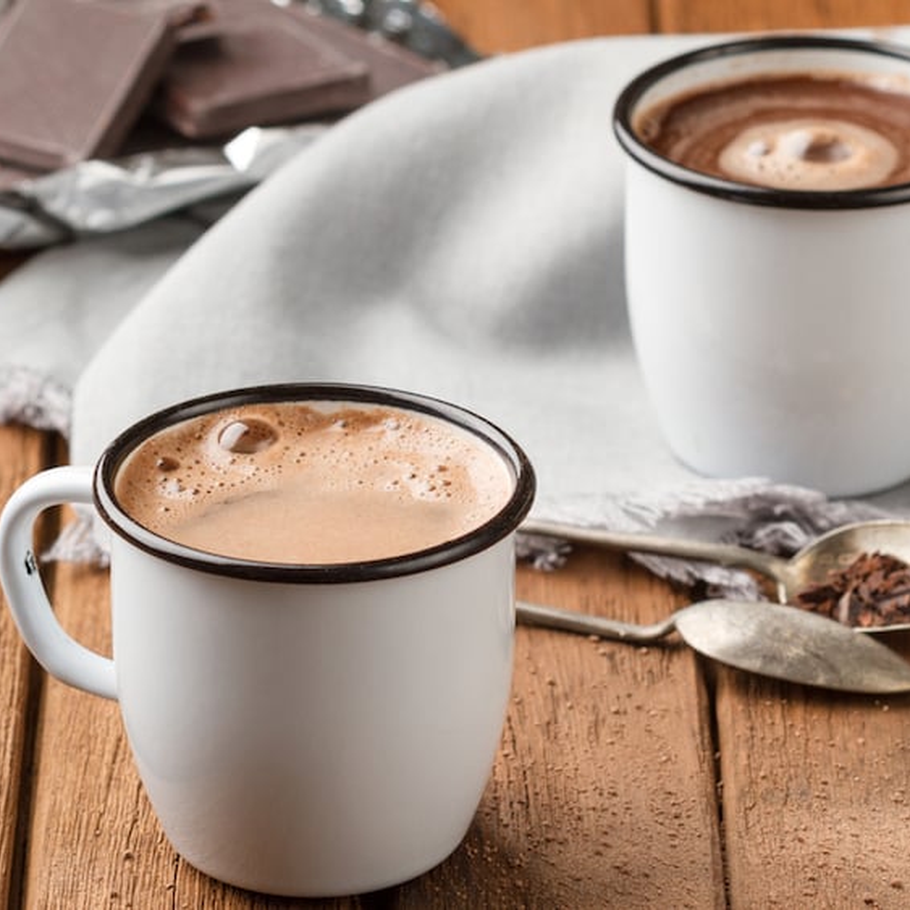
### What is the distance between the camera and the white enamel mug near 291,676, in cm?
around 57.9 centimetres

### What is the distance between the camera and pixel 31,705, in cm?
around 67.1 centimetres

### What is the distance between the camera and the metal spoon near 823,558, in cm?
around 71.7 centimetres

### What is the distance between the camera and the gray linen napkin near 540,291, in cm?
around 80.2 centimetres

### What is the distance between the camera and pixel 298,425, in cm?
around 62.2 centimetres

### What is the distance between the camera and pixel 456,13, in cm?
around 95.7 centimetres

